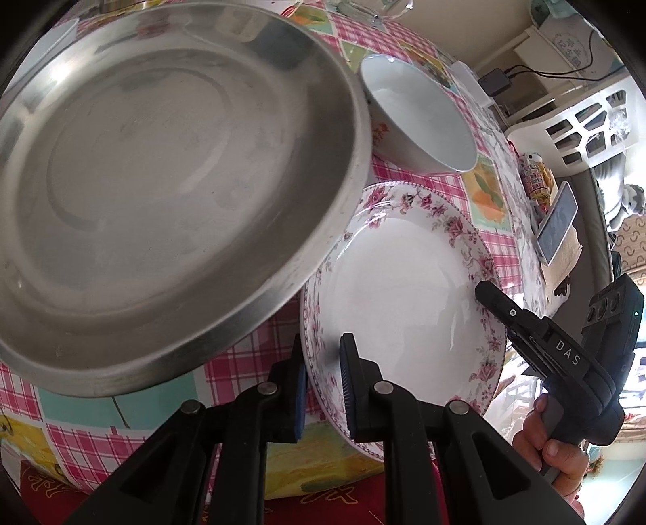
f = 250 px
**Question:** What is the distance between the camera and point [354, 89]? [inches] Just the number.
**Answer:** 3.8

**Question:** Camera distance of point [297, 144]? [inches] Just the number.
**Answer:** 4.4

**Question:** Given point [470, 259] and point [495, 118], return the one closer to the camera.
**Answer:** point [470, 259]

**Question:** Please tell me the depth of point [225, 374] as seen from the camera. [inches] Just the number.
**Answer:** 4.4

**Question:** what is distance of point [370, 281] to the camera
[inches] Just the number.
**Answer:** 5.8

